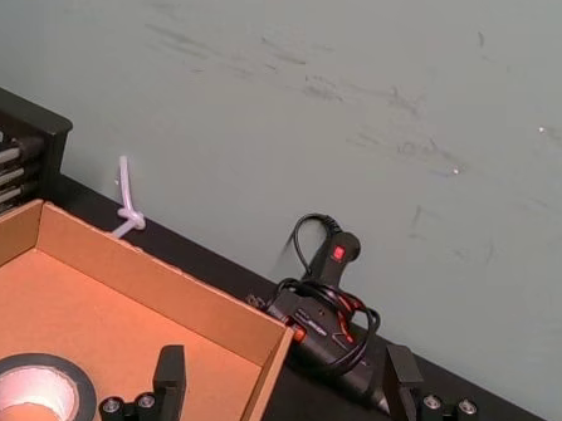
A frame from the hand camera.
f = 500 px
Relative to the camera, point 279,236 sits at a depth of 43 centimeters.
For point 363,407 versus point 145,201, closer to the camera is point 363,407.
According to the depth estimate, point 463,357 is 43 centimeters from the camera.
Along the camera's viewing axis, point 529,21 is 33 centimeters out.
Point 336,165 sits 40 centimeters from the camera.
